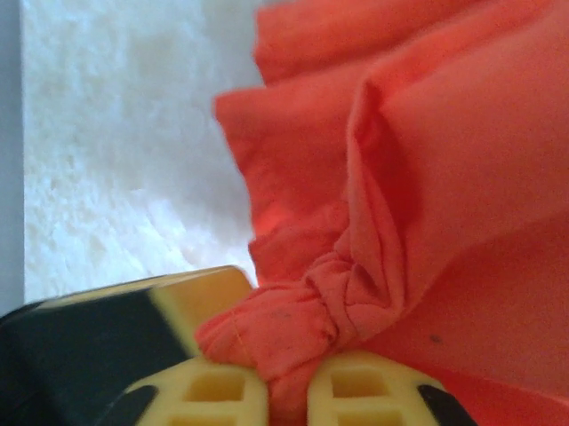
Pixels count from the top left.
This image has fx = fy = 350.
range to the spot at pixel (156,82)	240 millimeters
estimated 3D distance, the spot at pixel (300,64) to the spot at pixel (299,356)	138 millimeters
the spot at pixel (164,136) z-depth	242 millimeters
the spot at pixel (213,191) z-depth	220 millimeters
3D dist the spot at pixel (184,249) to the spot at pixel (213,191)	52 millimeters
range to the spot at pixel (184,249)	244 millimeters
